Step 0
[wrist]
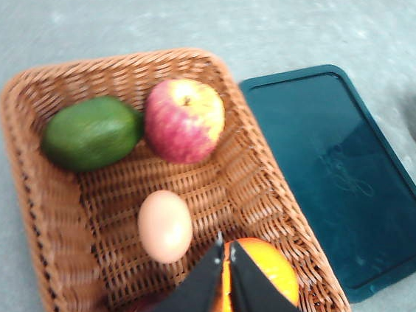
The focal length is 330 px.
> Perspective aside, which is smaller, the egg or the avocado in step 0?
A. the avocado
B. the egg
B
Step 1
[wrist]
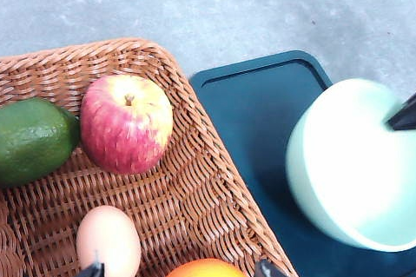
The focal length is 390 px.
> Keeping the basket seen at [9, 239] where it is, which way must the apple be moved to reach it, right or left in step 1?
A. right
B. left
B
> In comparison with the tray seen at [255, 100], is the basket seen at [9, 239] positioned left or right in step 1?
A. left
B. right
A
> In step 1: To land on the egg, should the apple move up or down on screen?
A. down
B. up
A
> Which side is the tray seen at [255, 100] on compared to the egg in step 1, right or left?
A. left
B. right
B
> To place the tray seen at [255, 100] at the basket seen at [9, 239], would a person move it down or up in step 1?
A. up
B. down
B
